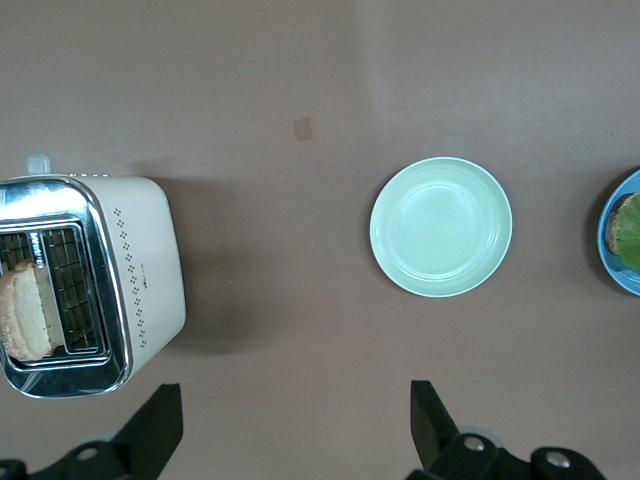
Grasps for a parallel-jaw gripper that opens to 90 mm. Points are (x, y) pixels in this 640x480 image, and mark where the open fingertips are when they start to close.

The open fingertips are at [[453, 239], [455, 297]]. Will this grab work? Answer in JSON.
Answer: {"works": true}

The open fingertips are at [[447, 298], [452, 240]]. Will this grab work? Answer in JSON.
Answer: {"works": true}

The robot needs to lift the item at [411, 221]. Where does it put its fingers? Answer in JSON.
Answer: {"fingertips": [[367, 248], [426, 227]]}

